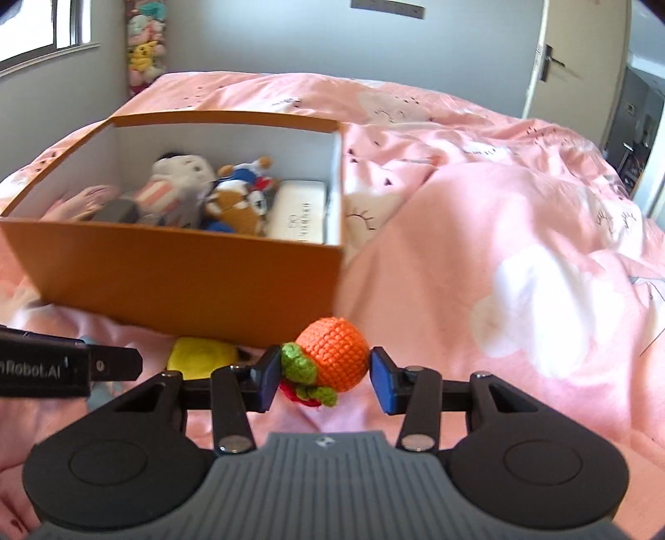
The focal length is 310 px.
pixel (x=256, y=288) / the orange box at pixel (x=175, y=278) distance:
0.051 meters.
how much farther the orange box at pixel (x=175, y=278) is than pixel (x=281, y=377):
0.047 meters.
closest to lens, pixel (x=402, y=52) or pixel (x=560, y=372):
Pixel (x=560, y=372).
closer one (pixel (x=433, y=298), pixel (x=256, y=288)):
Pixel (x=256, y=288).
less depth (pixel (x=430, y=256) vs pixel (x=520, y=315)):
Pixel (x=520, y=315).
